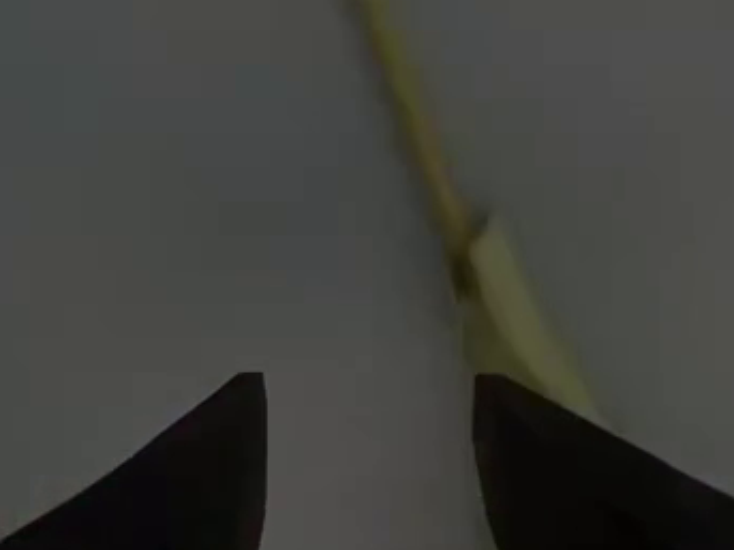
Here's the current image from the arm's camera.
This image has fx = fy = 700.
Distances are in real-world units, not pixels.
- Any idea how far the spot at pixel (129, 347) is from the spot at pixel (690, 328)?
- 10.4 cm
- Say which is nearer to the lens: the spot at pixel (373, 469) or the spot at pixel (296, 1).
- The spot at pixel (296, 1)
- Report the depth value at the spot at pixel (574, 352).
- 13.0 cm
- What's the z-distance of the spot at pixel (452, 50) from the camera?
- 11.4 cm
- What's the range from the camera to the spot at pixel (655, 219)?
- 12.2 cm
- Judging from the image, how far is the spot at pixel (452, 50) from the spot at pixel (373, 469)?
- 8.0 cm
